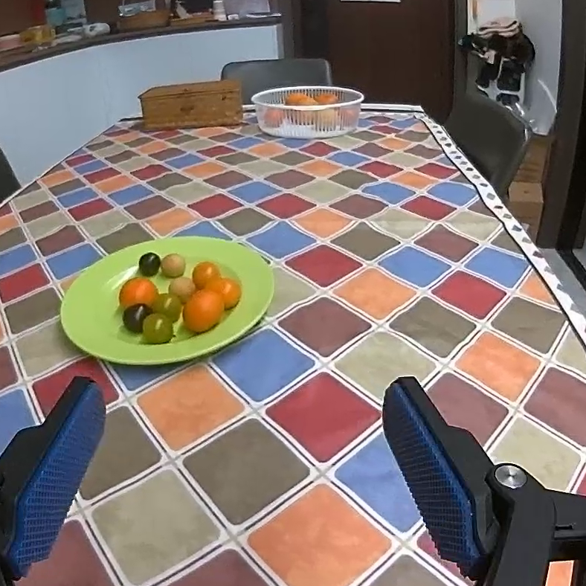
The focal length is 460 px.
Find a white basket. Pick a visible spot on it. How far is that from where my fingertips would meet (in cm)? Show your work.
Where the fingertips would meet: pixel (247, 381), depth ~ 12.9 cm
White basket: pixel (338, 117), depth ~ 94.6 cm
Forward = object depth - fingertip depth = 94.6 - 12.9 = 81.7 cm
Right of the fingertips ~ 20.3 cm
Down from the fingertips ~ -33.3 cm
Straight-line distance = sqrt(forward**2 + right**2 + down**2) = sqrt(81.7**2 + 20.3**2 + (-33.3)**2) = 90.5 cm
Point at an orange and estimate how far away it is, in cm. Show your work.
Location: (206, 306)
Edges: (190, 330), (216, 292)
Apparent span = sqrt((216 - 190)**2 + (330 - 292)**2) = 46 px
Actual span ~ 4.1 cm
Distance = focal length * actual span / apparent span = 460 * 4.1 / 46 = 41.0 cm
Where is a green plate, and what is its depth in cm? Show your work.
Location: (90, 315)
Edges: (61, 310), (273, 291)
Apparent span = sqrt((273 - 61)**2 + (310 - 291)**2) = 213 px
Actual span ~ 21.5 cm
Distance = focal length * actual span / apparent span = 460 * 21.5 / 213 = 46.4 cm
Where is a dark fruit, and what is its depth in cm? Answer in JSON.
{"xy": [135, 312], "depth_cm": 41.6}
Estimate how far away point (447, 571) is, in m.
0.205
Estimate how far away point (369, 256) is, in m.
0.521
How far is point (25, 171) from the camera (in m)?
1.527
